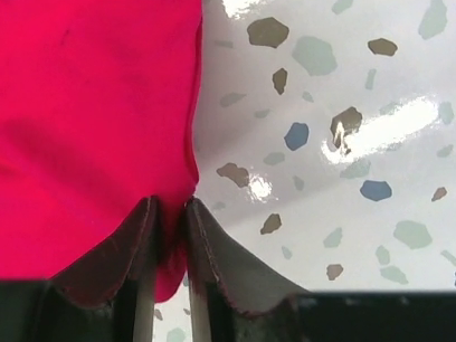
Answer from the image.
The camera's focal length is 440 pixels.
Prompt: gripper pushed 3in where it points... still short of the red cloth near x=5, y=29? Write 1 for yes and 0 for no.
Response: 1

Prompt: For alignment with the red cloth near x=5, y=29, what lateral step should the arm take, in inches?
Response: Left by 4.0in.

